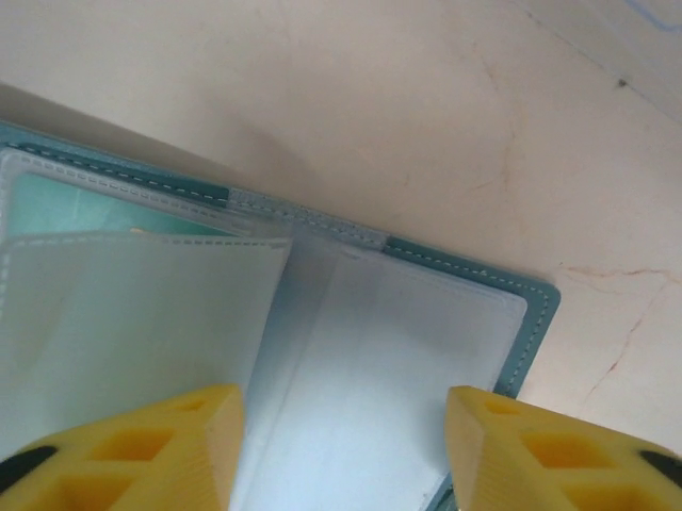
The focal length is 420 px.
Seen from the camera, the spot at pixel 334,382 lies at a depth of 11.9 cm.
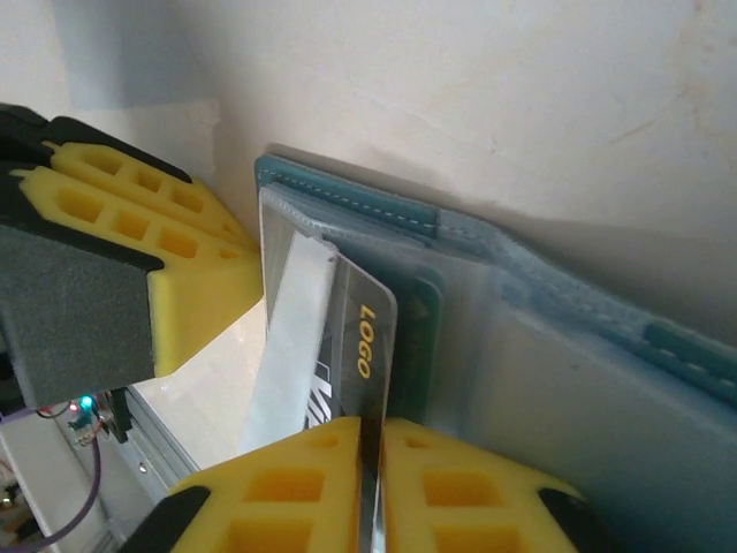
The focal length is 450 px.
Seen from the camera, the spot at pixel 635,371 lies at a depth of 6.5 cm.
